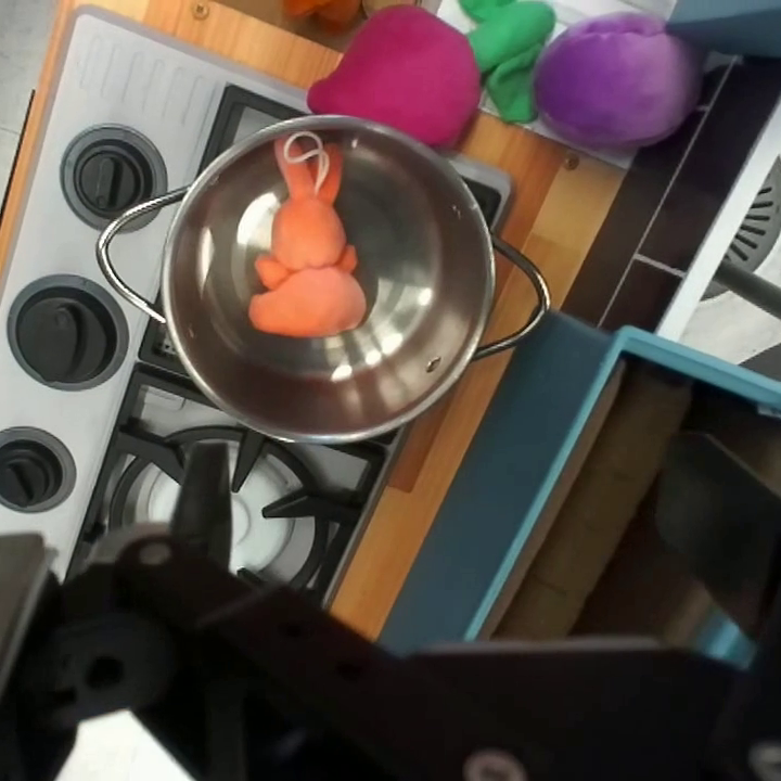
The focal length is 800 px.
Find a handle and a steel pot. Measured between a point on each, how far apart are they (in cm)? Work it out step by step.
Handle: at (166, 199), depth ~ 29.7 cm
Steel pot: at (345, 386), depth ~ 33.7 cm
Gap in the image plane ~ 9.7 cm
Depth gap = 33.7 - 29.7 = 4.0 cm
Distance = sqrt(gap in the image plane**2 + depth gap**2) = sqrt(9.7**2 + 4.0**2) = 10.5 cm
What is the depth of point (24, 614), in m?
0.098
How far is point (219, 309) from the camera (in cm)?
32.2
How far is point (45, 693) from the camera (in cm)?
10.5
